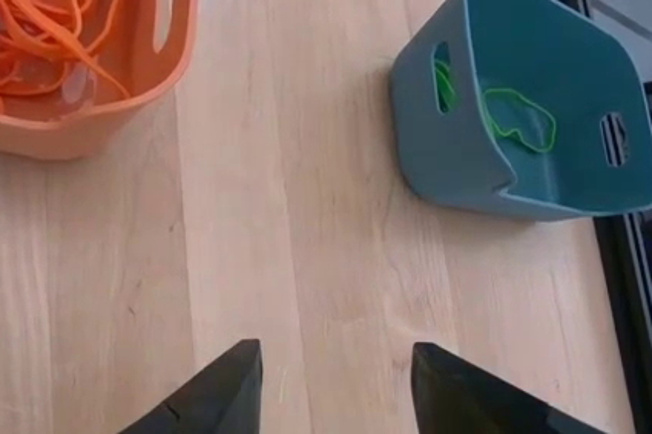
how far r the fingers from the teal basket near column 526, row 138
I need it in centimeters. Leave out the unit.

26.9

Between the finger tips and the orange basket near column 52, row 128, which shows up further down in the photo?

the finger tips

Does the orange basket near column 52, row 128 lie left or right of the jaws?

left

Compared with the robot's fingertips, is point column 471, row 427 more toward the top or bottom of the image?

bottom

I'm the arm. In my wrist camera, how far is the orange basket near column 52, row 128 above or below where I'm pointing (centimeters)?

4.7 up

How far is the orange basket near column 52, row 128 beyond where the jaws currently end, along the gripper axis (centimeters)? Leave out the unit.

3.8

